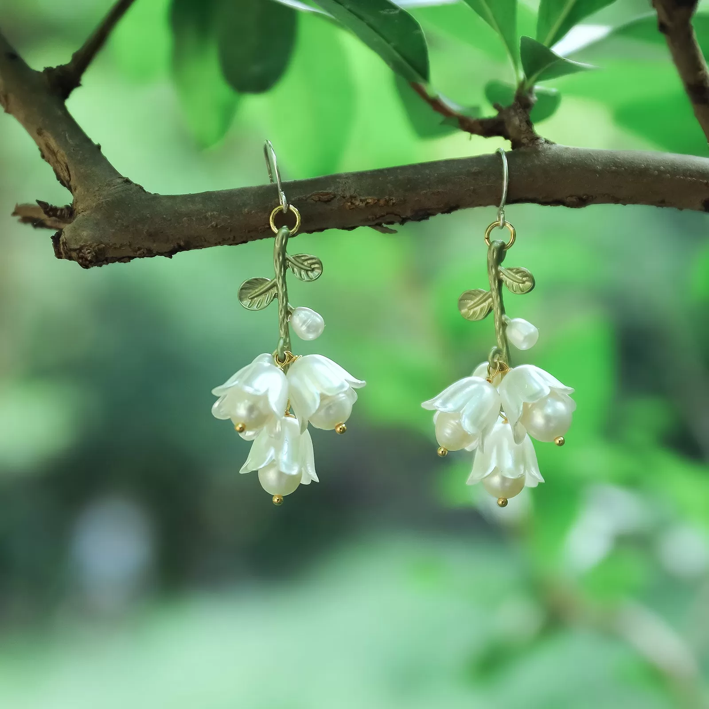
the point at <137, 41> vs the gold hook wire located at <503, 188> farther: The point at <137, 41>
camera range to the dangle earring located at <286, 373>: 169 mm
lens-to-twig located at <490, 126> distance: 181 mm
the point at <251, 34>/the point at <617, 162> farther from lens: The point at <251, 34>
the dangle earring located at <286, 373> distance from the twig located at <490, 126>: 55 mm
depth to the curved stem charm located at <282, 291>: 169 mm
